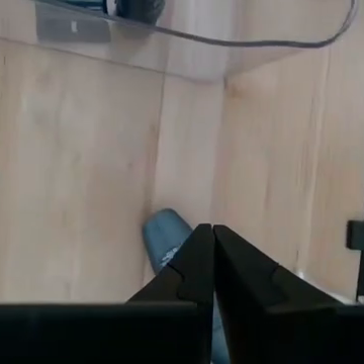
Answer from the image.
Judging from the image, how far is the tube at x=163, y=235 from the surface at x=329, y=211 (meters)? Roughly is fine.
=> 0.15
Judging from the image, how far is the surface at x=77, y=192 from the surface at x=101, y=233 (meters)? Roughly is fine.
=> 0.03
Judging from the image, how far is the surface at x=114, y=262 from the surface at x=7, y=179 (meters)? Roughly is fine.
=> 0.09
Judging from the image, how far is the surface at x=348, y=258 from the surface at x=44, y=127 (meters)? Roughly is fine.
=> 0.27
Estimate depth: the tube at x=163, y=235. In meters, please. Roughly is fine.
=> 0.22
